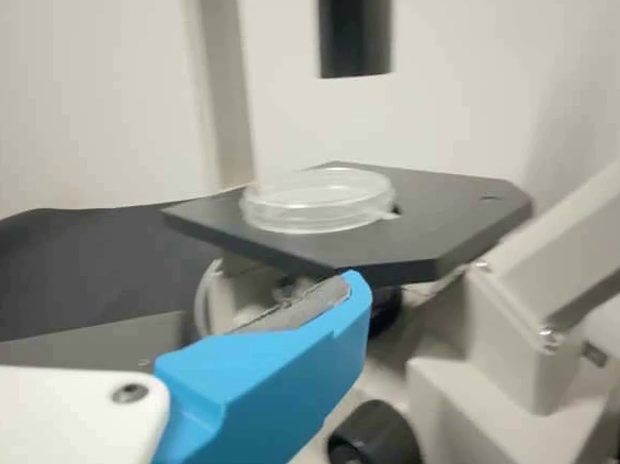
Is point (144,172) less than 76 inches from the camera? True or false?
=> True.
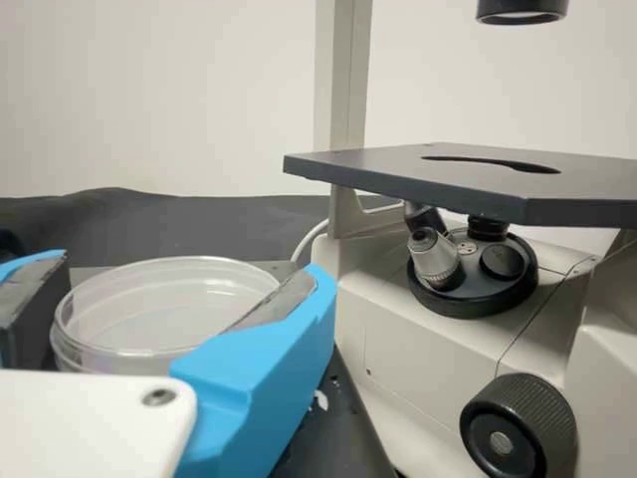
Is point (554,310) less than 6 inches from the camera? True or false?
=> False.
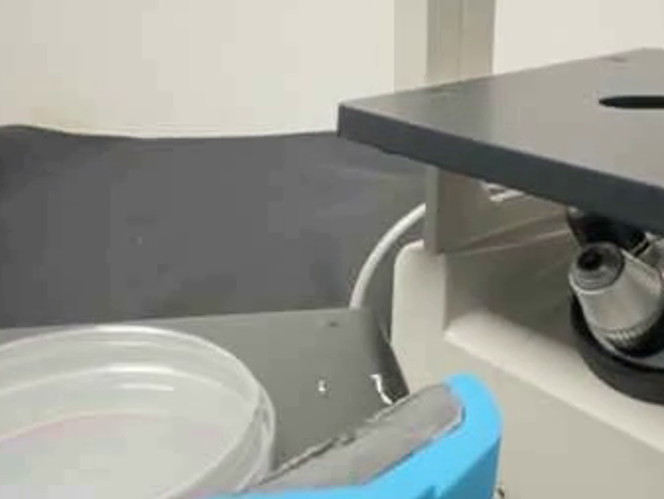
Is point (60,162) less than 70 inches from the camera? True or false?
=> True.
